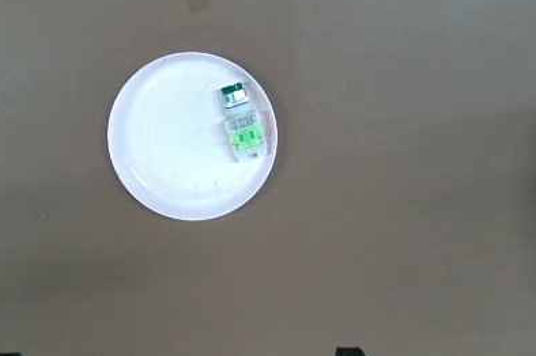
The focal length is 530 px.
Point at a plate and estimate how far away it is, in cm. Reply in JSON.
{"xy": [174, 162], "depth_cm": 58.9}
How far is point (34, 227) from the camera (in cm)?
61.0
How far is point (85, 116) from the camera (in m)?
0.588
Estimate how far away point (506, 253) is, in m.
0.601
